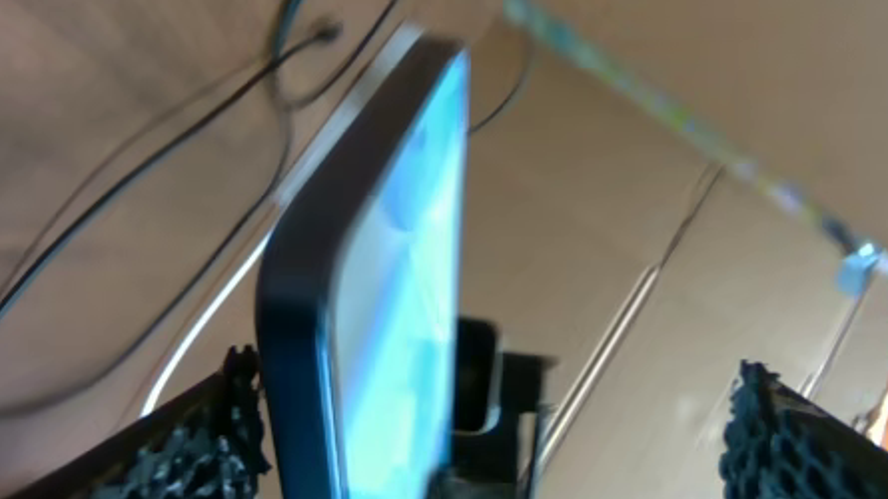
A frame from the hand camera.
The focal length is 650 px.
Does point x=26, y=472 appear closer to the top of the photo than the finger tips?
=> No.
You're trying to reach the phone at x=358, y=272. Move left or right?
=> The phone at x=358, y=272? left.
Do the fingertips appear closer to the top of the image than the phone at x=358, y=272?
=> No.
